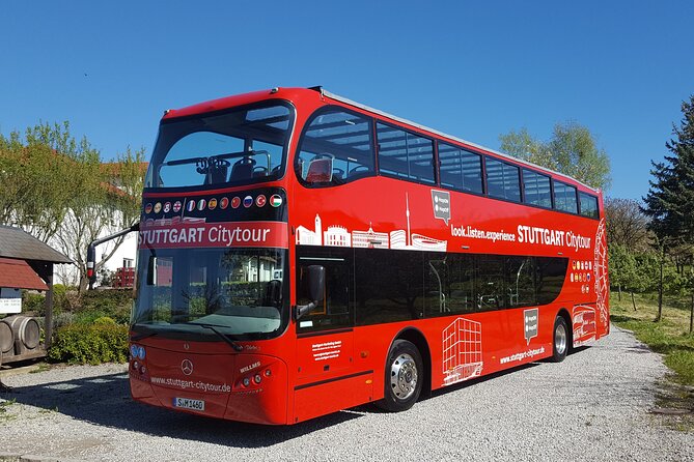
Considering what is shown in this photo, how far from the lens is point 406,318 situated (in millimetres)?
9211

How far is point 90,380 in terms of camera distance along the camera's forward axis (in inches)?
476

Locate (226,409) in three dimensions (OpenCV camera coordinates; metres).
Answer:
(-1.33, 1.98, 7.17)

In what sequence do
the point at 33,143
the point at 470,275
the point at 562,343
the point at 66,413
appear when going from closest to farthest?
1. the point at 66,413
2. the point at 470,275
3. the point at 562,343
4. the point at 33,143

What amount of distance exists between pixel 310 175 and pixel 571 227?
31.7ft

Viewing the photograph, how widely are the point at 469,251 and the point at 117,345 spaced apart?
26.3 ft

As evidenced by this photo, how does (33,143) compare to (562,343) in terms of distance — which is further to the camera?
(33,143)

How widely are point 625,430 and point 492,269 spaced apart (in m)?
4.33

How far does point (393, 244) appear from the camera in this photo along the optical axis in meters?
9.09

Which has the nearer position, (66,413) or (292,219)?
(292,219)

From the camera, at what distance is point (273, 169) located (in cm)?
743

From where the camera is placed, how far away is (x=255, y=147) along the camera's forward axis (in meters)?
7.89

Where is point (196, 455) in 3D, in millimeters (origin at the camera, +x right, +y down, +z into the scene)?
(-1593, 2379, 6875)

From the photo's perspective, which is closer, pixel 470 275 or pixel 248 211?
pixel 248 211

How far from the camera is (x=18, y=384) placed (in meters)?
12.0

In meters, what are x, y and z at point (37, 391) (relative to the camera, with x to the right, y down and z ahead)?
(-5.35, 2.77, 11.23)

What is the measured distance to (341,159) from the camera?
328 inches

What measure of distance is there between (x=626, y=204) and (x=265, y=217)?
203ft

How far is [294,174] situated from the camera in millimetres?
7414

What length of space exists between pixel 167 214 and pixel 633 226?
61.6 m

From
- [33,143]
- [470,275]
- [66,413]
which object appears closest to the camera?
[66,413]

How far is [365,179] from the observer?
28.6 ft

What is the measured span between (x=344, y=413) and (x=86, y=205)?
29.2 m
